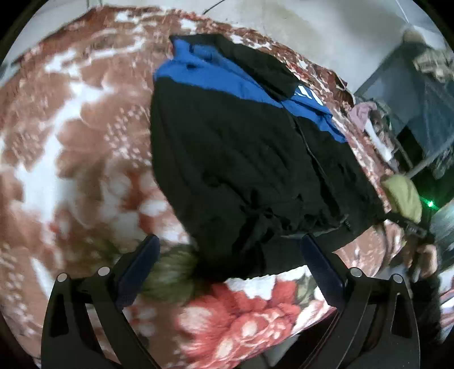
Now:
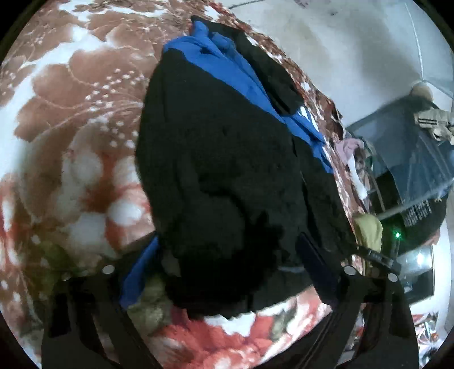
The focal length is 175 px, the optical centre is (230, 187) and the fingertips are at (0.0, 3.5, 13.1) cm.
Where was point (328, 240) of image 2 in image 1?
[350, 207]
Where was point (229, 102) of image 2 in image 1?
[220, 107]
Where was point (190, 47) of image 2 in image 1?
[176, 69]
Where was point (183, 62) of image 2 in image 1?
[173, 85]
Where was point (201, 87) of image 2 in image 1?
[192, 102]
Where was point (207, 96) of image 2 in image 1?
[199, 108]
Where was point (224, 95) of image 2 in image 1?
[216, 100]
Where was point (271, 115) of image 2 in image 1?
[267, 104]
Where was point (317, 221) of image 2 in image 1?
[333, 191]
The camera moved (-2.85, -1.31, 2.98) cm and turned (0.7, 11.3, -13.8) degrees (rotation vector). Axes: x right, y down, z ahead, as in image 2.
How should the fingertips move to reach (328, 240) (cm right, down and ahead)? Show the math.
Same point in image 1: (350, 207)
Lens distortion: too large to triangulate
Estimated depth ~ 23.9 cm
Right of the camera ~ 15.8 cm
Down from the camera ~ 8.5 cm
From the fingertips = (right, down, depth) - fingertips = (15.8, 8.5, 23.9) - (0.0, 3.5, 13.1) = (15.8, 5.0, 10.8) cm
Would closing now pinch that exact spot? no
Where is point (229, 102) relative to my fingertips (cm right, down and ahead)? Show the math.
Same point in image 1: (220, 107)
Lens distortion: small
Without the rotation = (220, 107) rotated by (-0.7, -11.3, 13.8) degrees = (205, 104)
Disparity in x = 205 - 229 = -24 px
Pixels from centre = 205 - 230 = -25 px
Depth = (focal length * move right - pixels from centre * move ahead) / disparity = (175 * (-2.85) - (-25) * 2.98) / (-24) = (-498.75 - (-74.5)) / (-24) = -424.25 / (-24) = 17.7 cm
Right of the camera ~ 0.0 cm
Down from the camera ~ -9.3 cm
From the fingertips = (right, down, depth) - fingertips = (0.0, -9.3, 17.7) - (0.0, 3.5, 13.1) = (0.0, -12.8, 4.6) cm
Would closing now pinch that exact spot? no
